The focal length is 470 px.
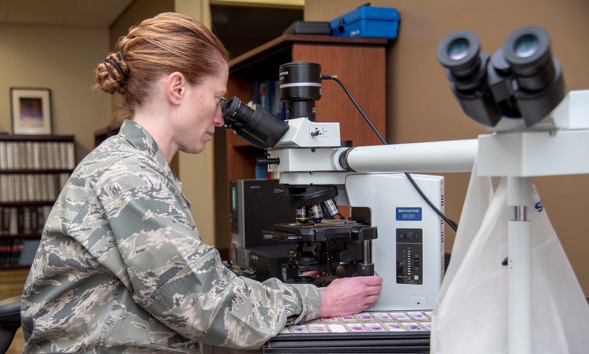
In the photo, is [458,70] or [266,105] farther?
[266,105]

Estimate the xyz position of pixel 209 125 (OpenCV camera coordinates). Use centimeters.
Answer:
(-20, -12, 109)

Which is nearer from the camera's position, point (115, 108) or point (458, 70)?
point (458, 70)

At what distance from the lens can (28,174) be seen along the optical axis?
478 cm

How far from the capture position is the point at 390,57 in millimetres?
1919

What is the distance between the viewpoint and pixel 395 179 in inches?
43.6

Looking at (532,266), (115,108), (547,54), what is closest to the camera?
(547,54)

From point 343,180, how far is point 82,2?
4.09 m

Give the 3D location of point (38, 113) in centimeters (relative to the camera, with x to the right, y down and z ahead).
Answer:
(-275, -68, 503)

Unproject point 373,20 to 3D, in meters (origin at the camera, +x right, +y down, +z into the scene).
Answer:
(0.31, -0.61, 1.83)

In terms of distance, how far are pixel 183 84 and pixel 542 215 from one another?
0.72m

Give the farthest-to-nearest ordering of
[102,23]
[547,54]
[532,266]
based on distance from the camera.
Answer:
[102,23], [532,266], [547,54]

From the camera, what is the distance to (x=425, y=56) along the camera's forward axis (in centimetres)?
171

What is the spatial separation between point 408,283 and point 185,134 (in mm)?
613

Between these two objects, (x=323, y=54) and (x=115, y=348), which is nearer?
(x=115, y=348)

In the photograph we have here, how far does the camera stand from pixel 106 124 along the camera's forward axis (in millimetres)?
5281

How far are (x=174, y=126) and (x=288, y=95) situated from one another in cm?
29

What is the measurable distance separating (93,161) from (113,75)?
227 millimetres

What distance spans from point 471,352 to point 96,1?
454cm

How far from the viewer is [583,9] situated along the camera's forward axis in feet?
3.63

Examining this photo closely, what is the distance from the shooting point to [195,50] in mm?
997

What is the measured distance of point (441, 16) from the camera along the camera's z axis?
5.33 feet

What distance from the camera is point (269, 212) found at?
5.43 feet
